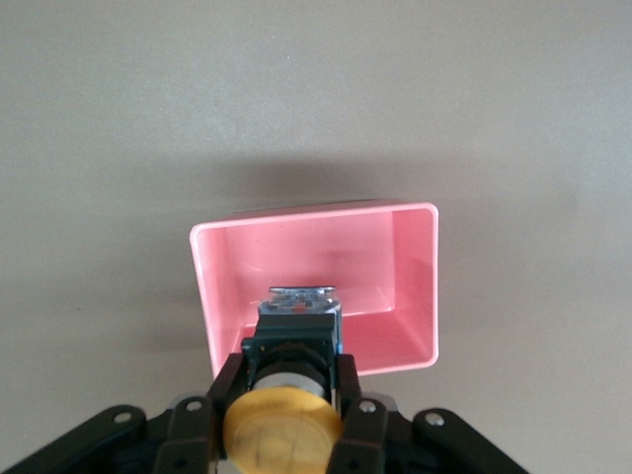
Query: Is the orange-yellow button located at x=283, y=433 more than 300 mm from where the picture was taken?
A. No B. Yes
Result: A
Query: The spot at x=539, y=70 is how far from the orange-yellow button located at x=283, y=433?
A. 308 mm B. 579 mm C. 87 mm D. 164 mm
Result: A
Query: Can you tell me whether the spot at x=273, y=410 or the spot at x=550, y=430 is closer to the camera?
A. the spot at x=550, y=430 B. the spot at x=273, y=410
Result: B
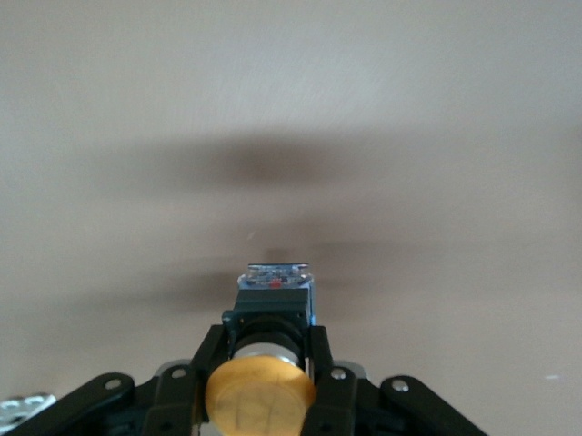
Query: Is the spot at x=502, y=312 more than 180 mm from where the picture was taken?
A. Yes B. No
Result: A
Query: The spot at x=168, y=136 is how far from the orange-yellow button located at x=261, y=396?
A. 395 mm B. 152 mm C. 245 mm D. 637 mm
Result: B
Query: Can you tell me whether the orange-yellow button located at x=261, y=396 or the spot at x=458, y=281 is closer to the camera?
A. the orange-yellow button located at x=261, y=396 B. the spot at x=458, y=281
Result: A
